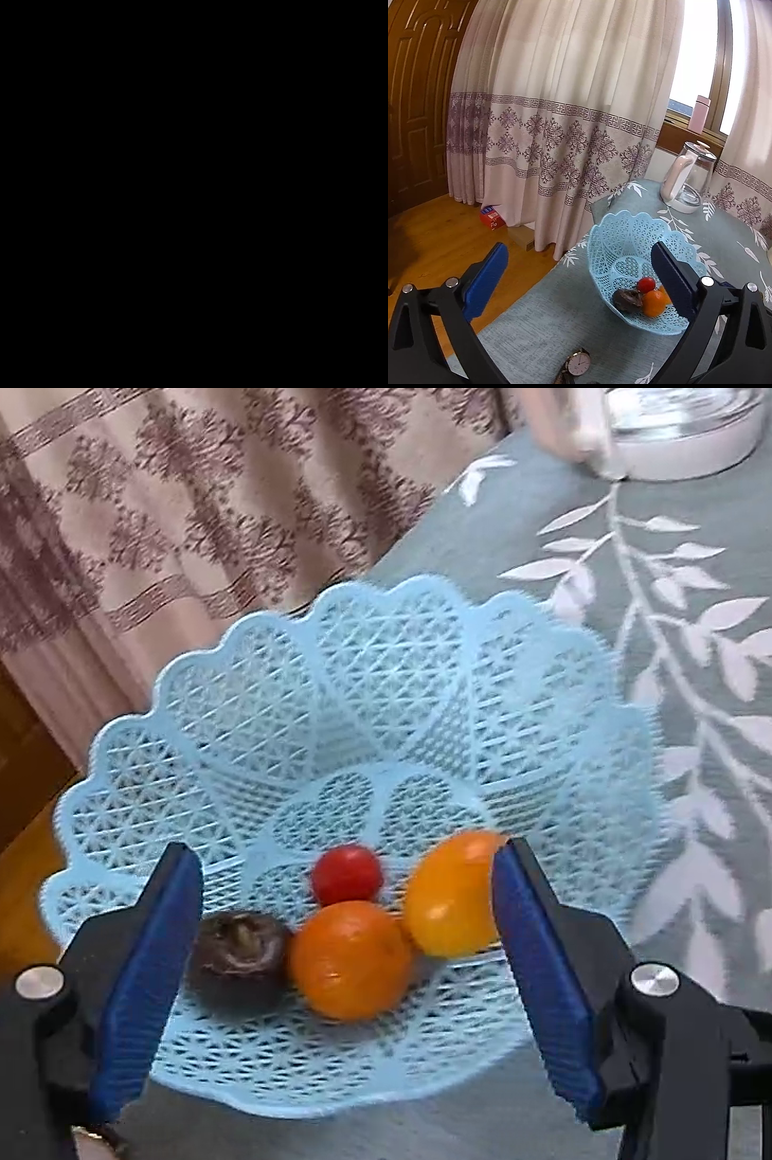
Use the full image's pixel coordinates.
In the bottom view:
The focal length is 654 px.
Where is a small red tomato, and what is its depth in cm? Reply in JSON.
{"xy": [349, 874], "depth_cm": 21.5}
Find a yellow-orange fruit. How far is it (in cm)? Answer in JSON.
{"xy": [451, 895], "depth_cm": 19.1}
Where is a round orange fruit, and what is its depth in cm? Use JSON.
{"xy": [351, 961], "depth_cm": 18.3}
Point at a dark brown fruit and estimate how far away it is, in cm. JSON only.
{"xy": [237, 950], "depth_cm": 19.8}
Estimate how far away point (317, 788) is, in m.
0.284
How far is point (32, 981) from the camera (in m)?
0.071
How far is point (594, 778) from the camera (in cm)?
21.0
